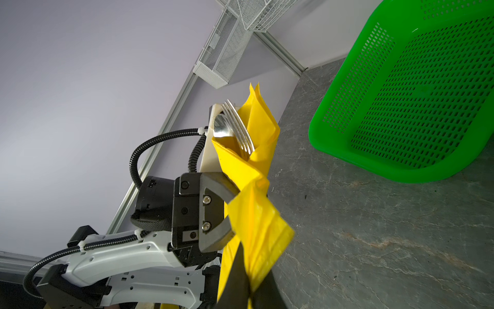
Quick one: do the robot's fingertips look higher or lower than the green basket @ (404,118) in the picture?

The robot's fingertips are lower in the picture.

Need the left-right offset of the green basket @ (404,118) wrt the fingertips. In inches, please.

From here, 12.1 in to the right.

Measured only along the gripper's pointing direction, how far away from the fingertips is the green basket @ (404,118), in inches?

10.4 in from the fingertips.

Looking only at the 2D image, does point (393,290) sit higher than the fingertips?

No.

